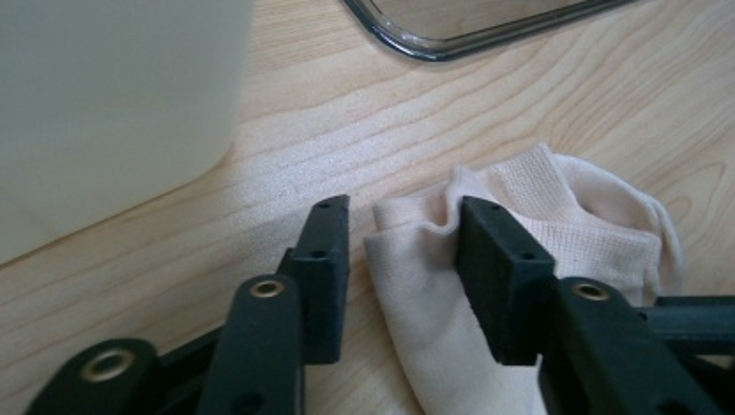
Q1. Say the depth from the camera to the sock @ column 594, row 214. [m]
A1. 0.132 m from the camera.

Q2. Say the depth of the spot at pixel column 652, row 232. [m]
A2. 0.130 m from the camera.

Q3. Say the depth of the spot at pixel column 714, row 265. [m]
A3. 0.170 m from the camera.

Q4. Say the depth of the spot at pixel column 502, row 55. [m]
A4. 0.186 m from the camera.

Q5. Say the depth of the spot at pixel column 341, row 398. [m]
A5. 0.100 m from the camera.

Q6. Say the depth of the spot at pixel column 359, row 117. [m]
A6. 0.141 m from the camera.

